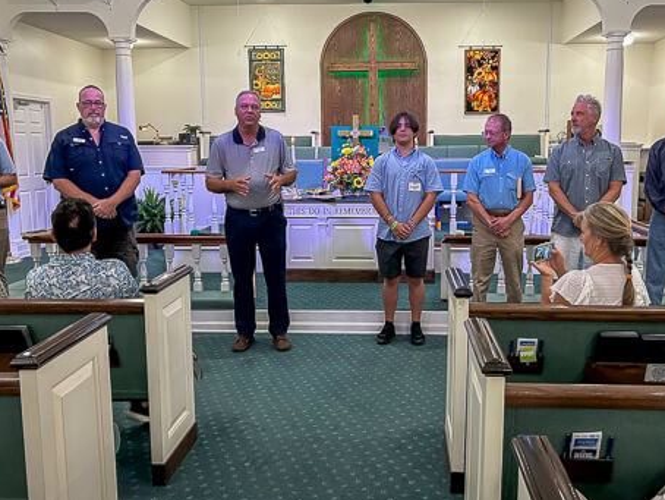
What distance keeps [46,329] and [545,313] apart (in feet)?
5.97

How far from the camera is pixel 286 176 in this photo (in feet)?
12.5

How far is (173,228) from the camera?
7.16 meters

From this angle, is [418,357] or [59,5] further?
[59,5]

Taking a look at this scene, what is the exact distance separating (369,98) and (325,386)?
26.1ft

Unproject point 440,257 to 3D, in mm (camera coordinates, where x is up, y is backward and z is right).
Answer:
(-68, -5778, 1005)

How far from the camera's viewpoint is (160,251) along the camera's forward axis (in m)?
7.38

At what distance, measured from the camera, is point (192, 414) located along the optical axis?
9.49ft

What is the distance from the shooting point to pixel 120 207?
3.84 metres

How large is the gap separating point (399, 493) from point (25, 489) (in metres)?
1.29

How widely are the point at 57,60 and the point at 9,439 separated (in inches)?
329

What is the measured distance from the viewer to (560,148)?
3.76 m

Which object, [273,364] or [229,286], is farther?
[229,286]

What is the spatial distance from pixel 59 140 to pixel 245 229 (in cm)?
118

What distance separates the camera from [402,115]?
12.4 ft

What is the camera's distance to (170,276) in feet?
8.55

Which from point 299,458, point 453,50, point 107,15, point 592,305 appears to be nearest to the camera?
point 592,305

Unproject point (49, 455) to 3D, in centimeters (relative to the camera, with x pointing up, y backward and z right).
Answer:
(-54, -173, -75)

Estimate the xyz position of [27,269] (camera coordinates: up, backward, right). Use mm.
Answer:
(-195, -6738, -3187)

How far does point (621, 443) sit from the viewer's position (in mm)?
1556

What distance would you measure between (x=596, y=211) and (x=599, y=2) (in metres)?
4.59

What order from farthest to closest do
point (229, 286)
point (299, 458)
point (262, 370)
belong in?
point (229, 286), point (262, 370), point (299, 458)

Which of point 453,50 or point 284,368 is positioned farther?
point 453,50
